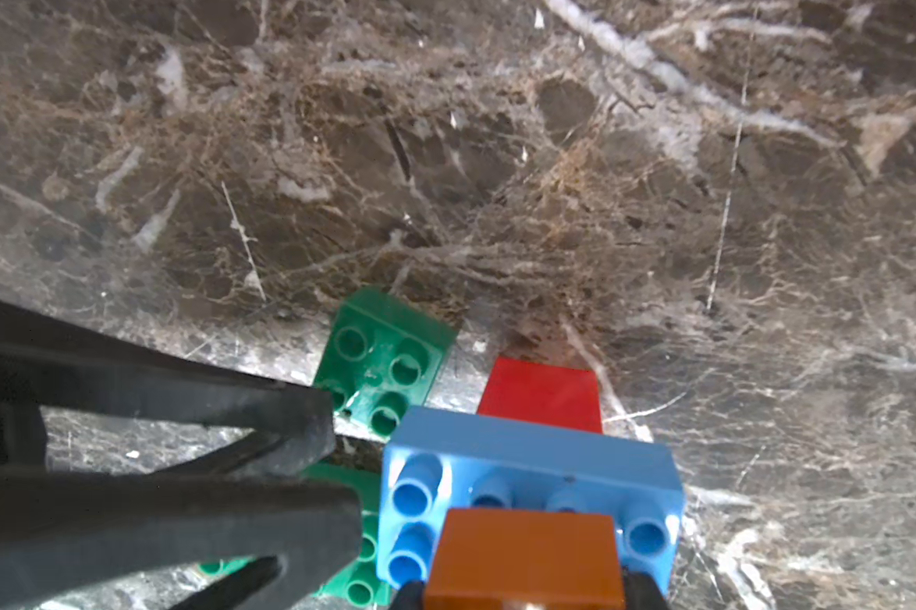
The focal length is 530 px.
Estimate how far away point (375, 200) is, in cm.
15.7
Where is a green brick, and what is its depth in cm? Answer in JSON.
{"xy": [391, 345], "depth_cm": 14.7}
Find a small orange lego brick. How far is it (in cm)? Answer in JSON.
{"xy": [526, 573], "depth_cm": 8.6}
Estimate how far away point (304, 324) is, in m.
0.168
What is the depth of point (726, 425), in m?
0.165
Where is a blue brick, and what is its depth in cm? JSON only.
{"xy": [459, 459], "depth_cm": 11.0}
